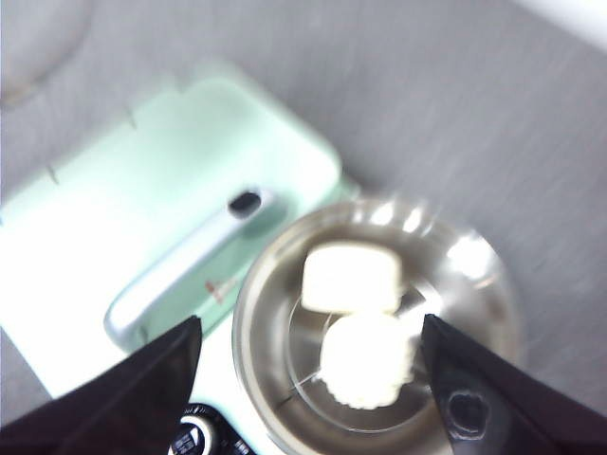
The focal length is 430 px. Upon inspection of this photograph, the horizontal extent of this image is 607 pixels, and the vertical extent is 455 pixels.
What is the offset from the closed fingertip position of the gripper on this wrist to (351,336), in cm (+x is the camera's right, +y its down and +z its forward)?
(2.2, 3.4, 12.0)

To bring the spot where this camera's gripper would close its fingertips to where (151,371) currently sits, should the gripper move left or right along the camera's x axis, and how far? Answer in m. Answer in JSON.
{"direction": "left", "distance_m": 0.034}

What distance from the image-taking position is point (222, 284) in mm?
298

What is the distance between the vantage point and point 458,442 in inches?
3.89

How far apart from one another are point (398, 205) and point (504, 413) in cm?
17.8

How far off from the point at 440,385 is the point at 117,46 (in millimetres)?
542

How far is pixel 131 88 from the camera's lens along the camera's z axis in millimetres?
483

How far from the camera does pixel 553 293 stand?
38.2 centimetres

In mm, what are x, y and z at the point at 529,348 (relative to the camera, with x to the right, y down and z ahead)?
(184, 103, 362)

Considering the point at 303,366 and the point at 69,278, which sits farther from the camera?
the point at 69,278

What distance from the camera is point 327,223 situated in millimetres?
256

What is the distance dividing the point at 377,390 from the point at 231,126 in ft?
0.752

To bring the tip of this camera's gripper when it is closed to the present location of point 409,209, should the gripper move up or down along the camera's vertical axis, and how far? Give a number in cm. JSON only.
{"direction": "up", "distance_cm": 4.0}

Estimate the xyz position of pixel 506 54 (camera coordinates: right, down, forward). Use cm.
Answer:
(22.7, -19.9, 49.8)

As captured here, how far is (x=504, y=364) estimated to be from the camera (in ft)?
0.299

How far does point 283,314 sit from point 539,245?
0.269m

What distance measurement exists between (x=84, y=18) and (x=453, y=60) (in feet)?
1.474

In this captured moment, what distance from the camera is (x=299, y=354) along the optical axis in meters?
0.262

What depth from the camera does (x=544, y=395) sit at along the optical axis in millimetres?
78

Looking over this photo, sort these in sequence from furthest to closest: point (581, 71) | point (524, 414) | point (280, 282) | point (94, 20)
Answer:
point (94, 20) → point (581, 71) → point (280, 282) → point (524, 414)

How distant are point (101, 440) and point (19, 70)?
0.563 m

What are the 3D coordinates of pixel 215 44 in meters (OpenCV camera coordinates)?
(-0.113, -0.216, 0.510)

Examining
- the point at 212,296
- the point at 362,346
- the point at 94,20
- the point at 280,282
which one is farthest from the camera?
the point at 94,20

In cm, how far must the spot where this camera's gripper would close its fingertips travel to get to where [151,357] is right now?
4.6

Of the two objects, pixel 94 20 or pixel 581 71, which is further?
pixel 94 20

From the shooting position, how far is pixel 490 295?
23.4 centimetres
